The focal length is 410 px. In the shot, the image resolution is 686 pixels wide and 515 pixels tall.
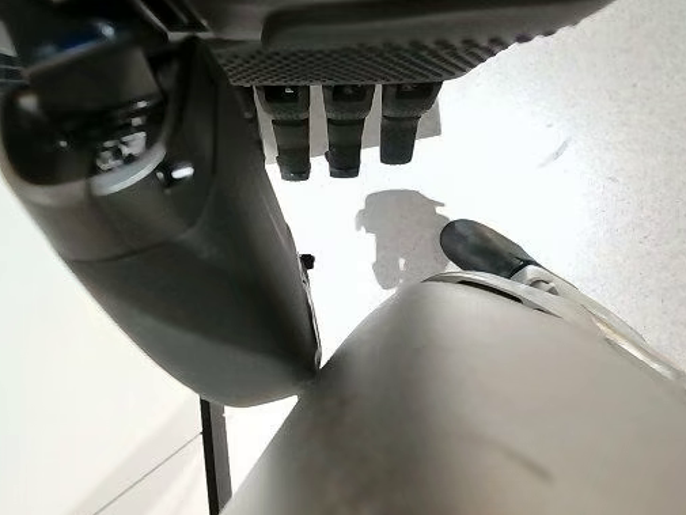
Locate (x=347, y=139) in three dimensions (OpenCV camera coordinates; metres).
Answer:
(0.001, -0.049, 0.167)

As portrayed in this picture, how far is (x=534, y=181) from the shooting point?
605 mm

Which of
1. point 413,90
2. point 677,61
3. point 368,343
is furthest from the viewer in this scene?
point 677,61

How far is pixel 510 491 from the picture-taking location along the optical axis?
0.169 ft

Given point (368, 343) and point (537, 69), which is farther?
point (537, 69)

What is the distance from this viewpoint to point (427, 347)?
8.0 centimetres

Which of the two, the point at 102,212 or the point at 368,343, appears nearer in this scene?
the point at 102,212

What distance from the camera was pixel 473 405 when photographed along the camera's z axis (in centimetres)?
6.5

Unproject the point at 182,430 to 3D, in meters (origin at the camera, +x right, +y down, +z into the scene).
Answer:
(-0.245, 0.261, 0.599)

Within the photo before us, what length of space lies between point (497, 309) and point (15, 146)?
3.76 inches

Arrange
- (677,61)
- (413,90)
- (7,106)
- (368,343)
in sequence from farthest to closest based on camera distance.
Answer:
(677,61) > (413,90) > (368,343) > (7,106)

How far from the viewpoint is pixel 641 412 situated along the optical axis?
0.08m

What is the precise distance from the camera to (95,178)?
0.04m

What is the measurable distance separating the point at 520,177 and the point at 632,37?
23.5 centimetres

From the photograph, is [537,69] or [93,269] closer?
[93,269]

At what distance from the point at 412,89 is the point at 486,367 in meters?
0.09

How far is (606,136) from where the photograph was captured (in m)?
0.59

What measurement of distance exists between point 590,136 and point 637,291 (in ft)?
0.73

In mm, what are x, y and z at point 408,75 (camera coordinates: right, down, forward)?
(12, -35, 79)

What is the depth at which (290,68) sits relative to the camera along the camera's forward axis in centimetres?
7.5

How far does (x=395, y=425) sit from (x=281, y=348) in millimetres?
25

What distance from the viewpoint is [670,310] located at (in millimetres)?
582

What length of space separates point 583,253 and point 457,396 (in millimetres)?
617
